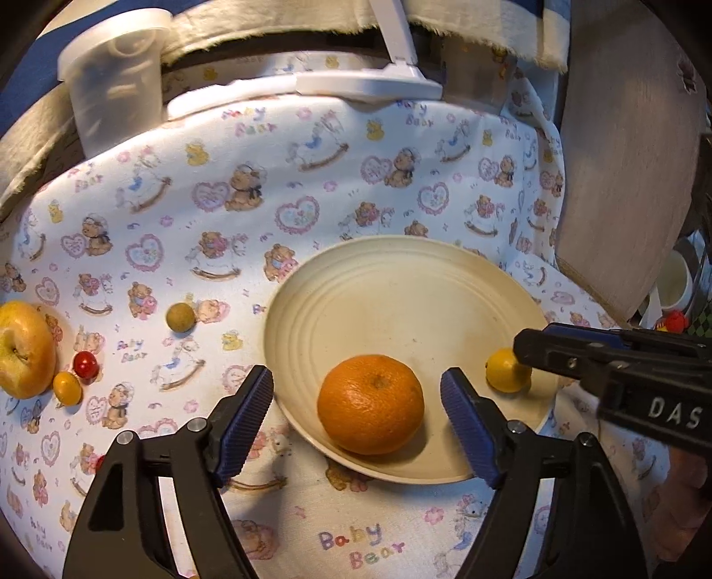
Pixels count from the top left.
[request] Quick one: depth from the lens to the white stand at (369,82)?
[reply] Roughly 15 centimetres.
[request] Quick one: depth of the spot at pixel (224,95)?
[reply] Roughly 16 centimetres.
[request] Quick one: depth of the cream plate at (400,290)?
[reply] Roughly 22 centimetres.
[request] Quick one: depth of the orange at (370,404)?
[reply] Roughly 11 centimetres.
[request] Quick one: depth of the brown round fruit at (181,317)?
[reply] Roughly 18 centimetres.
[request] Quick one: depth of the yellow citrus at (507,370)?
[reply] Roughly 14 centimetres.
